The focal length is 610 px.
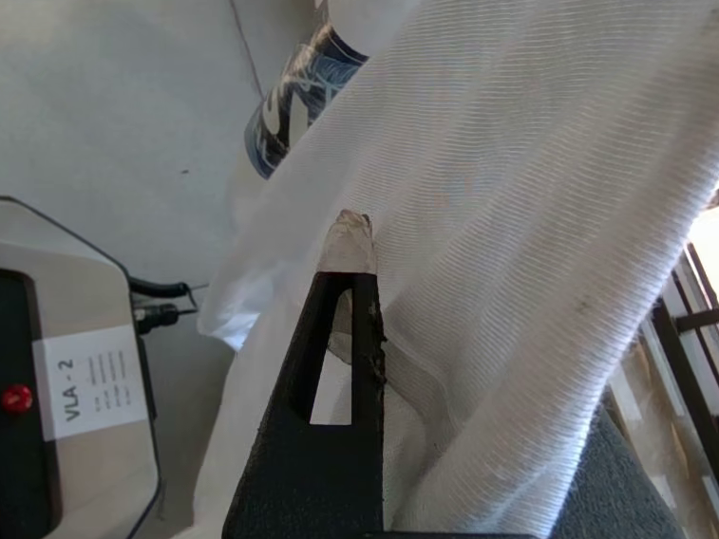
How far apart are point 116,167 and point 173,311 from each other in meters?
0.349

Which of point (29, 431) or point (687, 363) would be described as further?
point (687, 363)

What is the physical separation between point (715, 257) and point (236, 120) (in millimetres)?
748

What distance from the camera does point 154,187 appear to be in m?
0.952

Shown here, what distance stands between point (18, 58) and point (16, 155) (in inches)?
6.48

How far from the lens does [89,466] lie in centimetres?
60.6

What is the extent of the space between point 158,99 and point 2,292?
480 millimetres

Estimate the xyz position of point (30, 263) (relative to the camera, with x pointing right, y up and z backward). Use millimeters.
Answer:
(-344, 6, -646)

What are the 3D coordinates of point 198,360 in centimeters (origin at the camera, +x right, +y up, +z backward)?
(-23.0, -13.2, -89.1)

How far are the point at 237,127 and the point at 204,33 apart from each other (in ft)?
0.610

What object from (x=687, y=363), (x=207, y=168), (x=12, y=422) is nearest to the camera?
(x=12, y=422)

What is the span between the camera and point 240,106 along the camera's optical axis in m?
1.056

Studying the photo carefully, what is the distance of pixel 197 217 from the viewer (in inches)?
37.94

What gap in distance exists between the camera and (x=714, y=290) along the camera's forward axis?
76.2cm

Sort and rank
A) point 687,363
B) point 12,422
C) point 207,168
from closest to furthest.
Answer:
point 12,422 → point 687,363 → point 207,168

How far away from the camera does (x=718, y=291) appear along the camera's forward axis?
2.477 ft

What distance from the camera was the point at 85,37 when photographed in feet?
3.236

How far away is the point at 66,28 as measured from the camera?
3.210ft

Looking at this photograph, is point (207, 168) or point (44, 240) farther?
point (207, 168)

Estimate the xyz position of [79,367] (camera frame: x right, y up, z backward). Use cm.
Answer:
(-28.4, -10.1, -62.8)

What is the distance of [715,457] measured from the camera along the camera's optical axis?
2.527 ft

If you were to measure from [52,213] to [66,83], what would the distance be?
21.6 cm
